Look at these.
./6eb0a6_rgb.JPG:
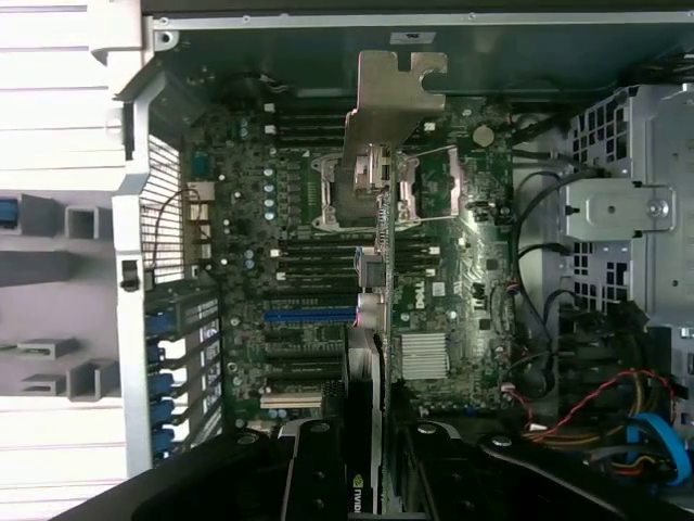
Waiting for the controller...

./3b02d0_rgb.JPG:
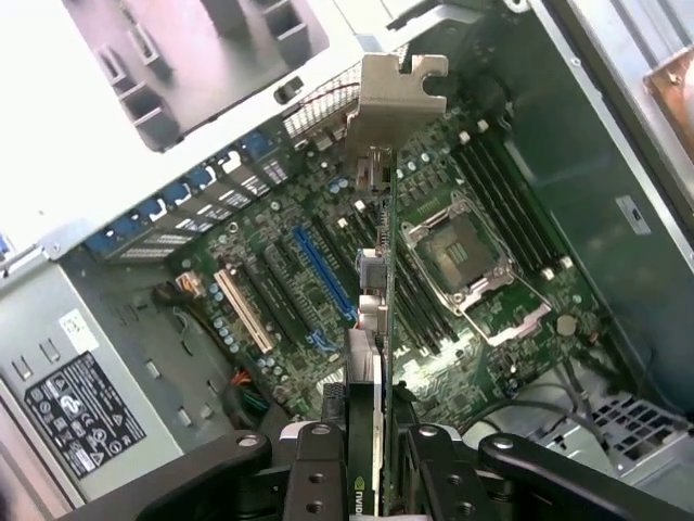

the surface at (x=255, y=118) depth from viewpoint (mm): 250
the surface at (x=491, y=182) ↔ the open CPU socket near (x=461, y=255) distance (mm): 74
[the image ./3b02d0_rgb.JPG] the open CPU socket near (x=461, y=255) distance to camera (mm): 402
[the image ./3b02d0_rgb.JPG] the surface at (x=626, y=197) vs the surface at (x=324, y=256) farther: surface at (x=324, y=256)
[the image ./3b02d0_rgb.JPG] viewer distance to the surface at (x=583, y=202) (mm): 339
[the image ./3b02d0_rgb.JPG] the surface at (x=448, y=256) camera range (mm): 401
